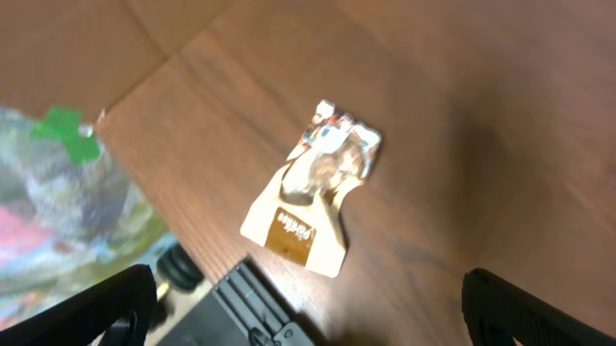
**Give the along-axis distance from the fingertip plane to the packet located at (292, 222).**
282 millimeters

**Tell me whether the packet located at (292, 222) is left or right of the end effector.**
left

